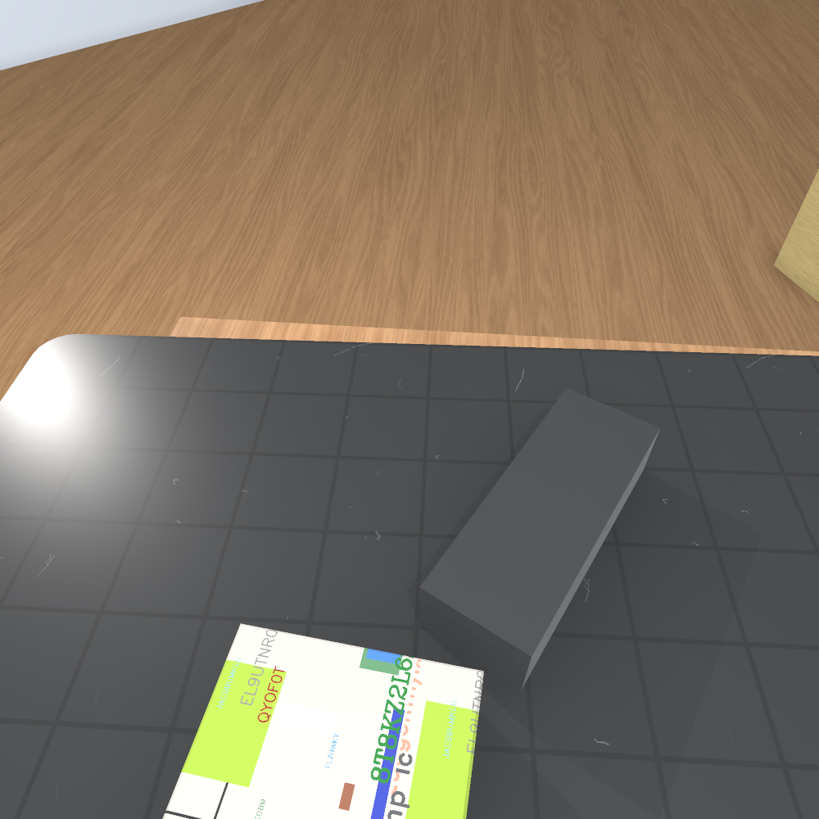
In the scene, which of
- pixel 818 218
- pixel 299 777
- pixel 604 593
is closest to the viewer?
pixel 299 777

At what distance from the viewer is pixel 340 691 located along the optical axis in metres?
0.17

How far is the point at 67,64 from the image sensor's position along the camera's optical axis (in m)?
2.61

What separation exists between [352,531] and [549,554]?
74 mm

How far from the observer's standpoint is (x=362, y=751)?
160 millimetres

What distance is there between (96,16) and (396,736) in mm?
3355

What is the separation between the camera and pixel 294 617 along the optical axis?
21.5cm

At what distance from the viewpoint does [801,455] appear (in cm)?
26.0

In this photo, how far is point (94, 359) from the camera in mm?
304

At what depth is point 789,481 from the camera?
0.25 m

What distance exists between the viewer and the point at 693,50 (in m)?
2.65

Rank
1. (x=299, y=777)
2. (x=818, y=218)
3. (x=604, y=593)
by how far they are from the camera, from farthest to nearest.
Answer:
(x=818, y=218), (x=604, y=593), (x=299, y=777)

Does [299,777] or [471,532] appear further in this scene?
[471,532]

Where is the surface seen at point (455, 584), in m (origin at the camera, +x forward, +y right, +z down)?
(0.195, 0.014, 0.053)

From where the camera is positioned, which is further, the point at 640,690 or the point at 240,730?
the point at 640,690

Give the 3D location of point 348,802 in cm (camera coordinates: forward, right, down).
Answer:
(15.2, -1.4, 9.2)

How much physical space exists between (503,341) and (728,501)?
0.397 feet

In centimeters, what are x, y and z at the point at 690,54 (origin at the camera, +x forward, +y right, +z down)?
(262.0, 114.0, -143.9)

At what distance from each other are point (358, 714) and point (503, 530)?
72 millimetres

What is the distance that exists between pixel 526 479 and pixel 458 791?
0.10 m

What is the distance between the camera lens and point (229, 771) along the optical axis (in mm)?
157

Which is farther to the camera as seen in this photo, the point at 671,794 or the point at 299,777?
the point at 671,794

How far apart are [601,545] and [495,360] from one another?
10.3 cm
